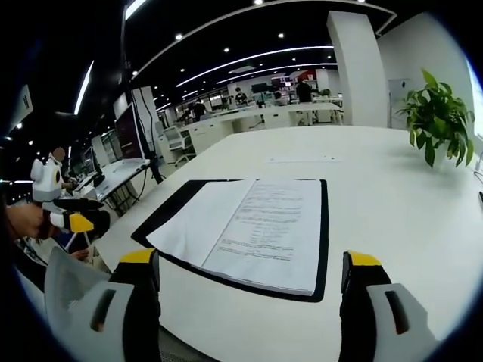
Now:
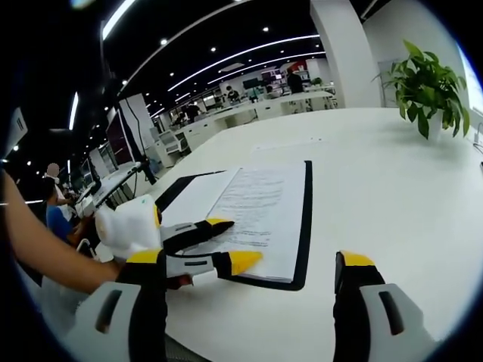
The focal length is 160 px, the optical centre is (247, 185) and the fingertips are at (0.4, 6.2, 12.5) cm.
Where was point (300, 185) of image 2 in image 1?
[317, 204]
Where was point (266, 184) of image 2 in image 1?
[284, 199]
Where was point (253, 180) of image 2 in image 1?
[270, 194]
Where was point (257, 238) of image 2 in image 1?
[280, 252]
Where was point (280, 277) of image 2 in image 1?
[303, 290]
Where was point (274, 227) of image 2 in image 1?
[295, 243]
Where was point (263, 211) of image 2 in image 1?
[284, 227]
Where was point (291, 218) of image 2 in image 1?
[310, 236]
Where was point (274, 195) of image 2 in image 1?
[293, 211]
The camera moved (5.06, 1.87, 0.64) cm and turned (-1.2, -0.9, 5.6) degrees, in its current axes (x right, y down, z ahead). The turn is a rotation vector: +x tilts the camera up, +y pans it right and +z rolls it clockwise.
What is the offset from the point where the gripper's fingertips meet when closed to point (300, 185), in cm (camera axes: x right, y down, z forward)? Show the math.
In image 1: (317, 204)
Lens distortion: too large to triangulate
Estimated depth ≈ 30.5 cm
Right of the camera ≈ 10.6 cm
Down from the camera ≈ 0.0 cm
Offset = (right, down, depth) - fingertips = (10.6, 0.0, 30.5) - (0.4, 6.2, 12.5) = (10.2, -6.2, 18.0) cm
Between the fingers? no
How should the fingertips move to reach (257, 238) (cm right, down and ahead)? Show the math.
In image 1: (280, 252)
Lens distortion: too large to triangulate
Estimated depth ≈ 22.6 cm
Right of the camera ≈ 1.5 cm
Down from the camera ≈ 7.8 cm
Offset = (right, down, depth) - fingertips = (1.5, 7.8, 22.6) - (0.4, 6.2, 12.5) = (1.1, 1.6, 10.1) cm
Between the fingers? no
